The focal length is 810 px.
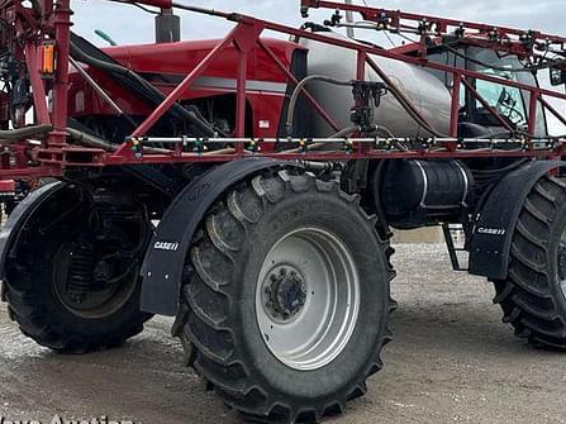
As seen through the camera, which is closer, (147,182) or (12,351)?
(147,182)

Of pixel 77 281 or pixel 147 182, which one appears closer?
pixel 147 182

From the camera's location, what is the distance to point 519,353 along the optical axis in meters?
6.30

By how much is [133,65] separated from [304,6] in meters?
1.55

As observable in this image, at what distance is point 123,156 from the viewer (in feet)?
14.6

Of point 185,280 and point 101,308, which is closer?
point 185,280

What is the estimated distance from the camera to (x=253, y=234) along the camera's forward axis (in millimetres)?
4351

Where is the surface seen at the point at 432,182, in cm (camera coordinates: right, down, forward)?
(114, -22, 617)

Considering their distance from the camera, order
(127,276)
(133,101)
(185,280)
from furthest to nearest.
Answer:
1. (127,276)
2. (133,101)
3. (185,280)

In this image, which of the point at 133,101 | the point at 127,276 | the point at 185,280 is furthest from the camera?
the point at 127,276

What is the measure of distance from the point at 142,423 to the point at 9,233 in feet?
6.62

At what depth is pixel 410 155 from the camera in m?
5.82

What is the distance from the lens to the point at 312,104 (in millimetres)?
5933

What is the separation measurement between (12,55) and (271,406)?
8.24 ft

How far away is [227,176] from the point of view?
4.46 metres

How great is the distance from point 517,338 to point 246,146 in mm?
3243

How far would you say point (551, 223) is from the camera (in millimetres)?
6169

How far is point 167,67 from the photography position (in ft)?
18.0

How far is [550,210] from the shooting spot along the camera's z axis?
624cm

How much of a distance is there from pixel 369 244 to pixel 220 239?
3.52 feet

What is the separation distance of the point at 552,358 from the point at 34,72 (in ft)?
13.8

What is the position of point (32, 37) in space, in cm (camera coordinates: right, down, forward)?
(-141, -98, 452)

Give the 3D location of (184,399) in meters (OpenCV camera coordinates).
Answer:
(-0.62, 1.18, 5.11)
